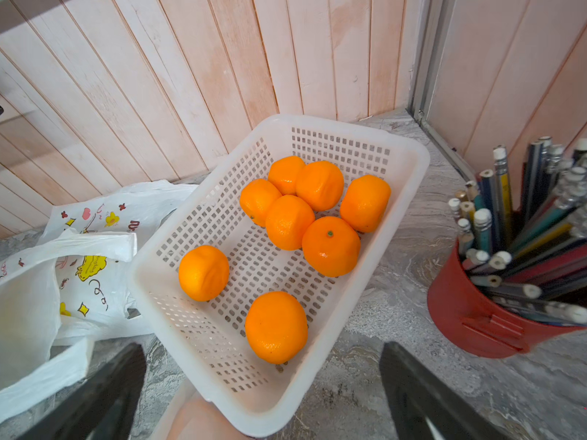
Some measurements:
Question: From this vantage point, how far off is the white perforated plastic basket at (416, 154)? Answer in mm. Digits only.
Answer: 315

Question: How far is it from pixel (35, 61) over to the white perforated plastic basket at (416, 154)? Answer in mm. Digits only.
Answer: 623

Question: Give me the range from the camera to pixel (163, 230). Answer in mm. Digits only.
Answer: 336

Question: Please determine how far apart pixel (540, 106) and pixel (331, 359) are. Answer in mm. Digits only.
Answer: 377

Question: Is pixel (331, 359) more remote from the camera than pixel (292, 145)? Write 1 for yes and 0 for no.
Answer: 0

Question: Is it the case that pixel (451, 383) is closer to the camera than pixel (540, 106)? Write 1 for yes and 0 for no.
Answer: 1

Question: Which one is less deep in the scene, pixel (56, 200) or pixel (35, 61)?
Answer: pixel (35, 61)

